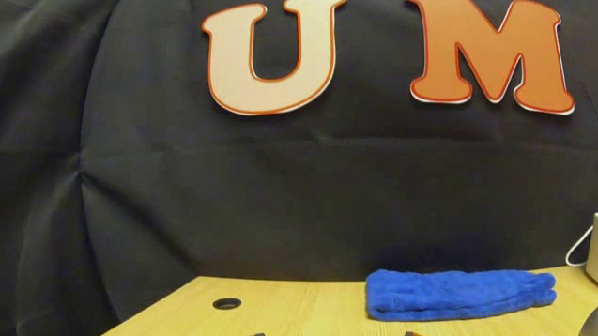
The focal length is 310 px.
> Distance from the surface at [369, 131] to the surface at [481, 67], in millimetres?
About 269 millimetres
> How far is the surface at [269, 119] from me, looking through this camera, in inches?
About 23 inches
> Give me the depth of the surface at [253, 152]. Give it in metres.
About 0.60 metres
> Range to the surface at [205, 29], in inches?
About 24 inches
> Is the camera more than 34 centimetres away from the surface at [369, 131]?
Yes
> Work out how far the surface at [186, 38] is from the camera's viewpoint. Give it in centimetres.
About 61 centimetres
